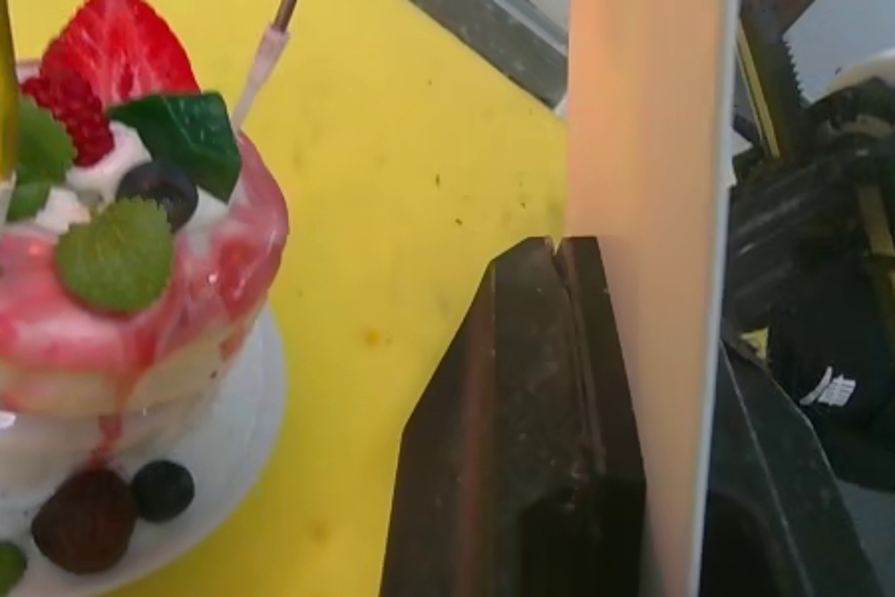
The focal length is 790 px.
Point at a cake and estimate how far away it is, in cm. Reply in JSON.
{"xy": [66, 363], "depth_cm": 12.6}
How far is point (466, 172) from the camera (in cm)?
33.3
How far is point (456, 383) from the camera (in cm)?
6.6
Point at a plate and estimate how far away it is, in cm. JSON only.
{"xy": [225, 450], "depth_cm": 17.8}
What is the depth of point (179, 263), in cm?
14.1
